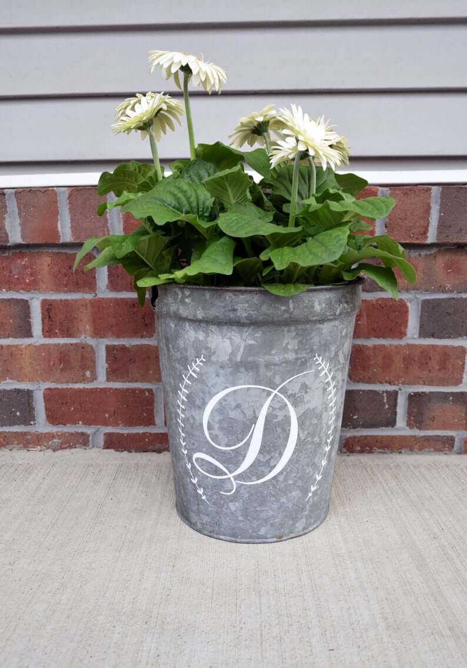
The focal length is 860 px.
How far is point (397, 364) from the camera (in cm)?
134.2
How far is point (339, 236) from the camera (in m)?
0.96
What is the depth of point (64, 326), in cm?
134.0
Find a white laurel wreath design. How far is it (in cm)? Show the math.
Location: (330, 430)
Edges: (178, 419), (334, 415)
Span in pixels = sqrt((334 - 178)^2 + (419 - 415)^2) = 156 px
Physical span ≈ 19.7 cm
Distance = focal length * physical span / span in pixels = 860 * 19.7 / 156 = 108.6 cm
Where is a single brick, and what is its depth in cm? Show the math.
Location: (100, 406)
Edges: (45, 403), (153, 409)
Span in pixels = sqrt((153 - 45)^2 + (409 - 403)^2) = 108 px
Physical span ≈ 17.1 cm
Distance = focal length * physical span / span in pixels = 860 * 17.1 / 108 = 136.2 cm
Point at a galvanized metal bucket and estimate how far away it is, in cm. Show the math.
Location: (254, 404)
Edges: (249, 541), (259, 288)
Span in pixels = sqrt((259 - 249)^2 + (541 - 288)^2) = 253 px
Physical span ≈ 31.3 cm
Distance = focal length * physical span / span in pixels = 860 * 31.3 / 253 = 106.4 cm
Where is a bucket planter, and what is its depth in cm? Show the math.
Location: (249, 301)
Edges: (219, 68), (272, 538)
Span in pixels = sqrt((272 - 219)^2 + (538 - 68)^2) = 473 px
Physical span ≈ 58.1 cm
Distance = focal length * physical span / span in pixels = 860 * 58.1 / 473 = 105.6 cm
